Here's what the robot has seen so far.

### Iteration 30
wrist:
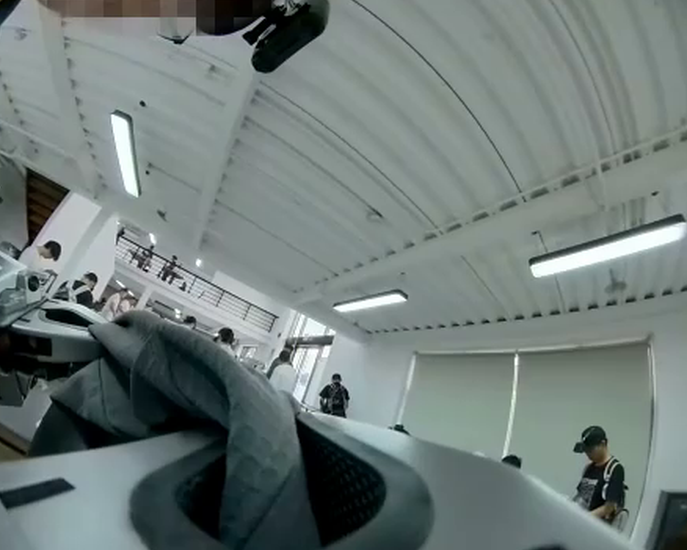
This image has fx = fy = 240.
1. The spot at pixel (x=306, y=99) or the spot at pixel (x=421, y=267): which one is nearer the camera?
The spot at pixel (x=306, y=99)
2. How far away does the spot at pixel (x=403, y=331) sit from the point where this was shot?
4.1 m
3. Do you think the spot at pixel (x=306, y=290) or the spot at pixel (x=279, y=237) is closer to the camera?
The spot at pixel (x=279, y=237)

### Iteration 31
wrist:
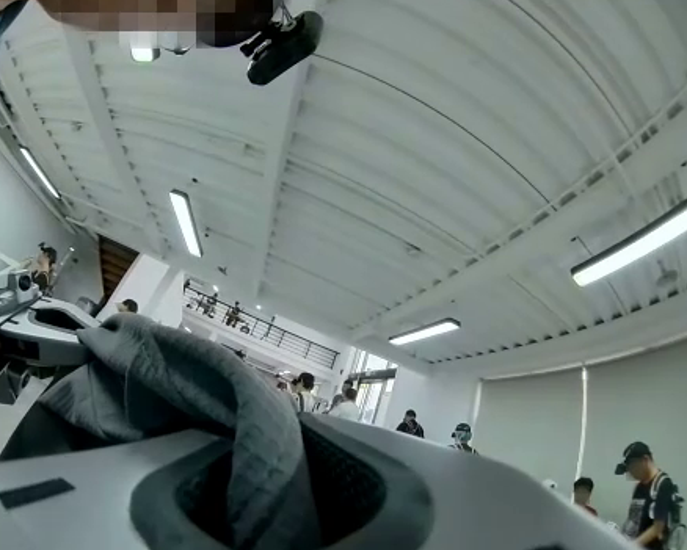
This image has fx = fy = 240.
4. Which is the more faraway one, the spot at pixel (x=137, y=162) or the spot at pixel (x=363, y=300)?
The spot at pixel (x=363, y=300)

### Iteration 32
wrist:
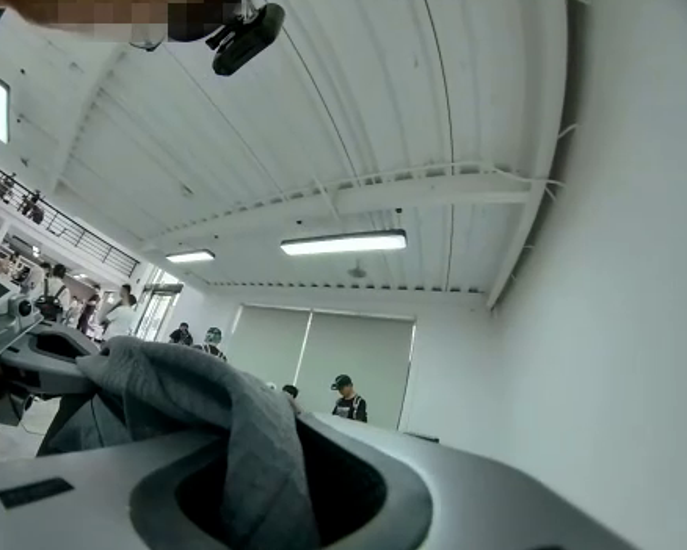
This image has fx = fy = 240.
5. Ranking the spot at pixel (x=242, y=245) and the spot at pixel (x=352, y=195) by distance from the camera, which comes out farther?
The spot at pixel (x=242, y=245)
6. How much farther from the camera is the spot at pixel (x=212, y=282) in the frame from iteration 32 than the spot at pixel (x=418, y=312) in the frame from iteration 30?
1.1 m
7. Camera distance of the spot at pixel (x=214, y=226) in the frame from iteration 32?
2.5 m
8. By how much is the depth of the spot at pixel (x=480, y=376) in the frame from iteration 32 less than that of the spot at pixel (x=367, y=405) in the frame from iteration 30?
1.4 m
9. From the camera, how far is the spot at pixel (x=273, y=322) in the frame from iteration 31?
4.5 m
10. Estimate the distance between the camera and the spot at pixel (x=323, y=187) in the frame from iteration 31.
1.8 m
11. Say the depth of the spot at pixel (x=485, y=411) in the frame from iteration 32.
2.3 m
